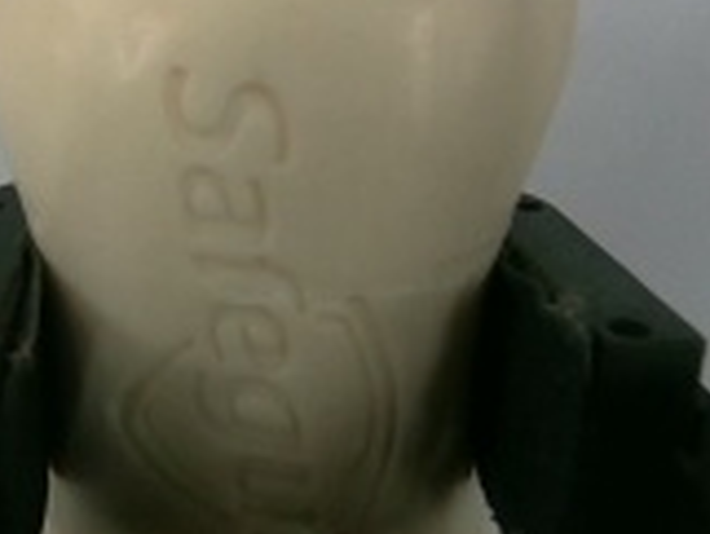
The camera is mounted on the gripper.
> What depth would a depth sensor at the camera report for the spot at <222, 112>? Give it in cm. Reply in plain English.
The camera is 7.0 centimetres from the spot at <222, 112>.
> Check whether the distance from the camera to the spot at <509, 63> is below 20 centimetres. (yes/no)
Yes.
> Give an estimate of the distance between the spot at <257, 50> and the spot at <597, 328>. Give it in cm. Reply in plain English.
Looks like 3.3 centimetres.
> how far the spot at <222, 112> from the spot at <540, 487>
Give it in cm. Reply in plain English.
Close to 3.9 centimetres.
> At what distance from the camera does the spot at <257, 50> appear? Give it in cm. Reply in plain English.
That's 6.9 centimetres.
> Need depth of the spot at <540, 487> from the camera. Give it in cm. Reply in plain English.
Close to 8.2 centimetres.
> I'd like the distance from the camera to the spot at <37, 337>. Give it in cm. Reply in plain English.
About 7.8 centimetres from the camera.
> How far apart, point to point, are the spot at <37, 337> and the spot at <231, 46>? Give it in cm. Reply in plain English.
Around 3.0 centimetres, point to point.
